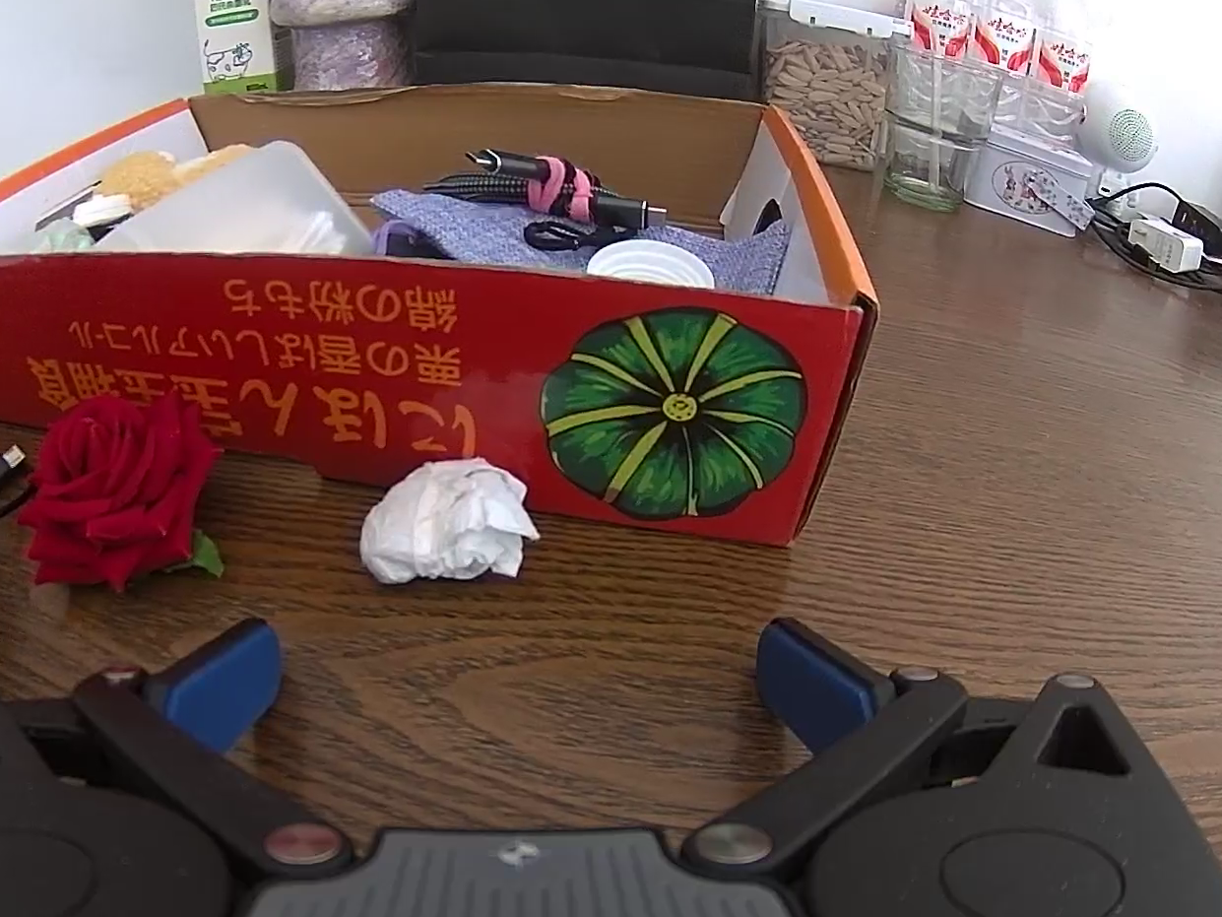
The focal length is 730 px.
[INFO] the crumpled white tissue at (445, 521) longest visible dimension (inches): 1.6
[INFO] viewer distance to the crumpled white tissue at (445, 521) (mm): 163
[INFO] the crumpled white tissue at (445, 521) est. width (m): 0.029
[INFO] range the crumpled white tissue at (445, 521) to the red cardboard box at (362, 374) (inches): 1.6
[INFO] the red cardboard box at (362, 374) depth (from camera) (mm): 174
